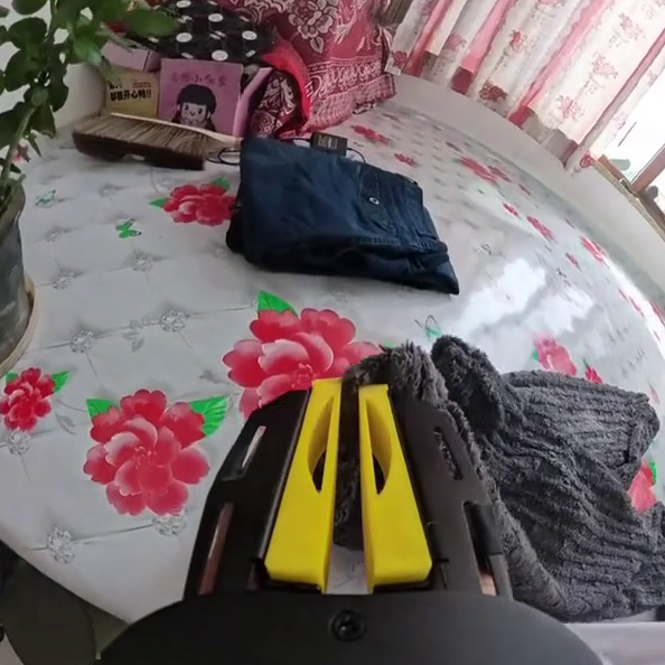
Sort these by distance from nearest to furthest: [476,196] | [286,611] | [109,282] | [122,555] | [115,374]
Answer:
[286,611], [122,555], [115,374], [109,282], [476,196]

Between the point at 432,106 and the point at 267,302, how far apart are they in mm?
1800

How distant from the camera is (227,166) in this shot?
0.67m

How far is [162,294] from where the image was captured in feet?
1.38

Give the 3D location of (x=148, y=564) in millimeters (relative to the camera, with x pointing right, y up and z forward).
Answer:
(-188, -217, 222)

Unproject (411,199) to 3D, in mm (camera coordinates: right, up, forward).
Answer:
(166, 294, 649)

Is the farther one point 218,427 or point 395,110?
point 395,110

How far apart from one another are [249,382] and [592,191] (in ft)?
7.66

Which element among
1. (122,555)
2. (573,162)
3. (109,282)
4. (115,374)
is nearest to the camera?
(122,555)

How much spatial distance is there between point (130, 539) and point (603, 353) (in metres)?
1.19

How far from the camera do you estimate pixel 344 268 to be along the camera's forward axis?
514mm

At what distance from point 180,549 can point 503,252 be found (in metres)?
1.03

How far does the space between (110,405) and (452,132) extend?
81.42 inches

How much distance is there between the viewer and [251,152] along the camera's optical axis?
54.3 centimetres

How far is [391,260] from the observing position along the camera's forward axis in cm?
52.8

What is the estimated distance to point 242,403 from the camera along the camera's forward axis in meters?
0.36

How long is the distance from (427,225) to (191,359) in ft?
1.72

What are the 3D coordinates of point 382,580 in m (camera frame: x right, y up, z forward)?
(0.010, -0.052, 0.052)

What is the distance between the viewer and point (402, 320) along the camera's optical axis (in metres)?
0.53

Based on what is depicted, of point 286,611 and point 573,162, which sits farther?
point 573,162

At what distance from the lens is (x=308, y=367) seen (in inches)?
16.48

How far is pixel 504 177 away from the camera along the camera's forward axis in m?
1.46
